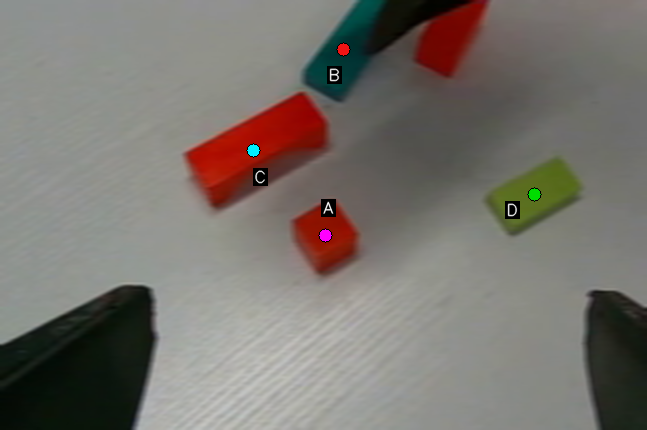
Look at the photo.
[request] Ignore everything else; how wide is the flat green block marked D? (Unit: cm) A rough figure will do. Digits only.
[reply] 3
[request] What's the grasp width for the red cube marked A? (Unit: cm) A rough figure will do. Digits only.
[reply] 3
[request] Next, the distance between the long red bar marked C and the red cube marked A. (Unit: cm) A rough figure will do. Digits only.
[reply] 6
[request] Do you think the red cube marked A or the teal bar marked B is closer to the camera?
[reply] red cube
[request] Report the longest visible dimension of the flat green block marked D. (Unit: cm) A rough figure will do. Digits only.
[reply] 5
